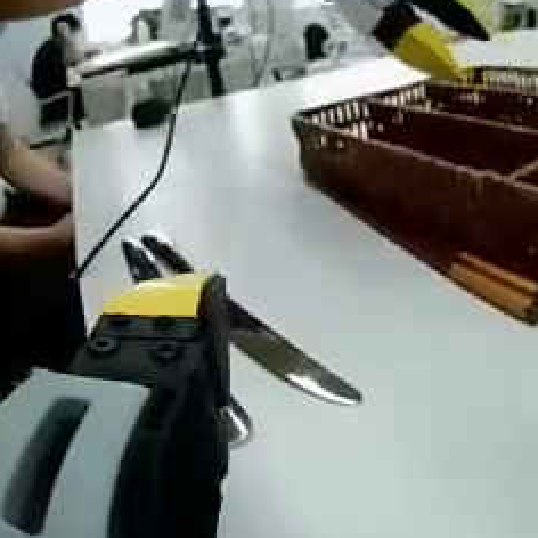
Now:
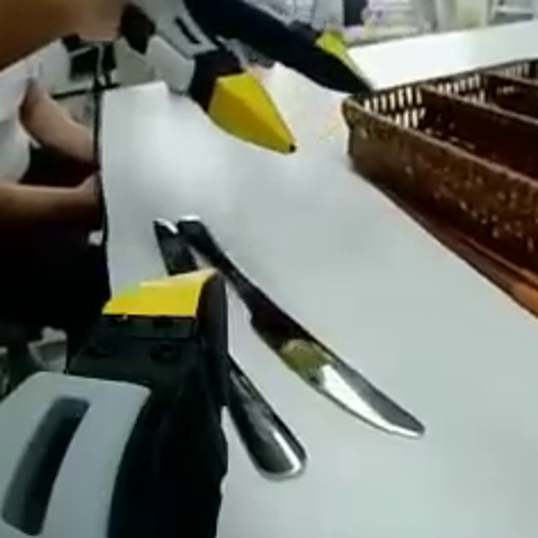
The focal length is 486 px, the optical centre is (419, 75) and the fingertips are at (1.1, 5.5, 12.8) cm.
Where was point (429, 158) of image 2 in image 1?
[371, 158]
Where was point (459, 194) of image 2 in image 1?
[398, 189]
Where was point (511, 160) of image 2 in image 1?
[453, 158]
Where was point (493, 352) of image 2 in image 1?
[430, 327]
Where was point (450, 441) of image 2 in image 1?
[388, 408]
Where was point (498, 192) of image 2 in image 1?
[432, 182]
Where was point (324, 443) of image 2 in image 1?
[274, 416]
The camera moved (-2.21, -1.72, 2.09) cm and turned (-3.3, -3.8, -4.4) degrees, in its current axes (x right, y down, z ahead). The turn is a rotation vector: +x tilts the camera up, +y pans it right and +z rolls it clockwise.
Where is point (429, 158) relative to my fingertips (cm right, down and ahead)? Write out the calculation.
Match in image 1: (371, 158)
Lens distortion: small
With the camera's turn undone = (371, 158) rotated by (3.3, 3.8, 4.4) degrees = (399, 127)
Parallax in y = 127 - 158 = -31 px
Pixels from centre = 127 - 75 = 52 px
Depth = (focal length · move down - pixels from centre · move ahead) / parallax = (486 · (-1.72) - 52 · 2.09) / (-31) = (-835.92 - 108.68) / (-31) = -944.6 / (-31) = 30.5 cm
Right of the camera = (x - centre x) · depth / focal length = (429 - 419) · 30.5 / 486 = 0.6 cm
Down from the camera = (y - centre y) · depth / focal length = (158 - 75) · 30.5 / 486 = 5.2 cm
Offset = (right, down, depth) - fingertips = (0.6, 5.2, 30.5) - (1.1, 5.5, 12.8) = (-0.5, -0.3, 17.7) cm
Between the fingers? no
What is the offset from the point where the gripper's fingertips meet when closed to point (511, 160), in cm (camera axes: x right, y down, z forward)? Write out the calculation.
Match in image 1: (453, 158)
Lens distortion: too large to triangulate
Estimated depth ≈ 36.4 cm
Right of the camera ≈ 7.1 cm
Down from the camera ≈ 6.6 cm
Offset = (right, down, depth) - fingertips = (7.1, 6.6, 36.4) - (1.1, 5.5, 12.8) = (6.0, 1.1, 23.6) cm
Between the fingers? no
